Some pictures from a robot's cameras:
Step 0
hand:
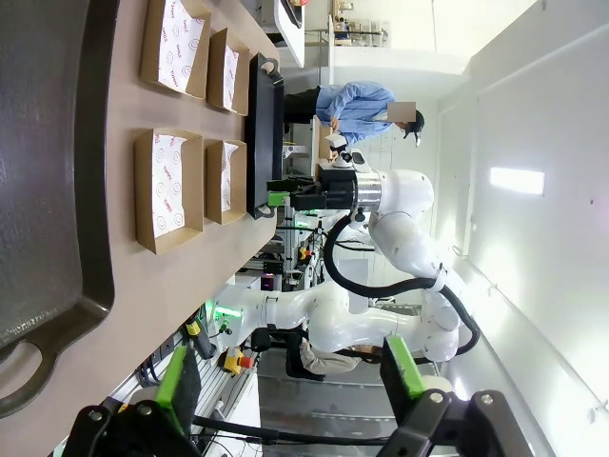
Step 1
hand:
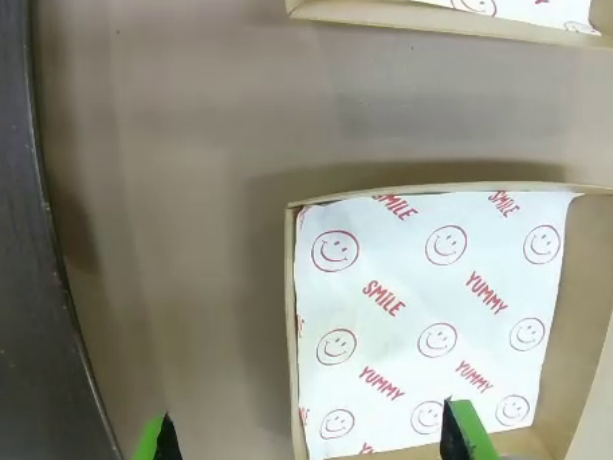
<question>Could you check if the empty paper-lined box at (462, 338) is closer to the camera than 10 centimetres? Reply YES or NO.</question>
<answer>NO</answer>
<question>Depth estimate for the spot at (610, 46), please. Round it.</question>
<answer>14 centimetres</answer>
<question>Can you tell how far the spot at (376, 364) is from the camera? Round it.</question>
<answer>21 centimetres</answer>
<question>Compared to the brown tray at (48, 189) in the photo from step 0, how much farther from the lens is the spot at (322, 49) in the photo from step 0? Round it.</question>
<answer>331 centimetres</answer>
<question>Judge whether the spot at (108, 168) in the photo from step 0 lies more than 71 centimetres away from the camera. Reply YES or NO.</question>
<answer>NO</answer>
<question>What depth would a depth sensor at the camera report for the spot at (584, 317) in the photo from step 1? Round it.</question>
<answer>19 centimetres</answer>
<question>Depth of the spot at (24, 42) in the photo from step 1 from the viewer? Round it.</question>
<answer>15 centimetres</answer>
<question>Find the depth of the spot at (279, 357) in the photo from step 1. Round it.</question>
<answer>20 centimetres</answer>
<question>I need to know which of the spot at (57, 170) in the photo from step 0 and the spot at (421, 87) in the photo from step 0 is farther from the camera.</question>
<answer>the spot at (421, 87) in the photo from step 0</answer>
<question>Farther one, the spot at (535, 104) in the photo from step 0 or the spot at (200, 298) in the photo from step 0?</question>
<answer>the spot at (535, 104) in the photo from step 0</answer>
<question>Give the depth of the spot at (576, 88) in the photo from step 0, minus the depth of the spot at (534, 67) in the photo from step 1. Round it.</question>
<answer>149 centimetres</answer>
